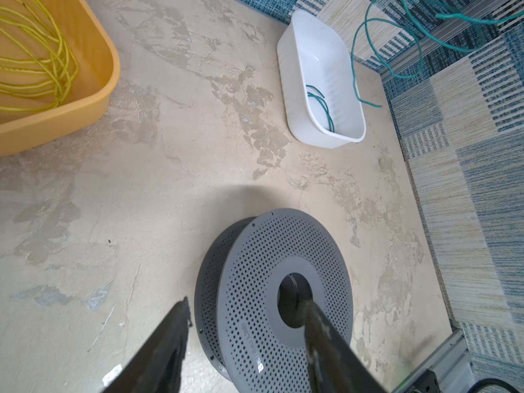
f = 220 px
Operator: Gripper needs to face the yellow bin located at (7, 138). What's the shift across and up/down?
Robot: 18.5 cm to the left, then 4.4 cm up
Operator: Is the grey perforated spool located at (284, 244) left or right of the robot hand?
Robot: right
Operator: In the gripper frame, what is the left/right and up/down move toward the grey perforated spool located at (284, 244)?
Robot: 4.7 cm to the right, then 8.4 cm down
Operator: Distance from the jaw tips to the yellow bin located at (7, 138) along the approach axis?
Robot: 11.1 cm
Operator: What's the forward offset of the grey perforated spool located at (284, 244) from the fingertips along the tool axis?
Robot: 14.5 cm
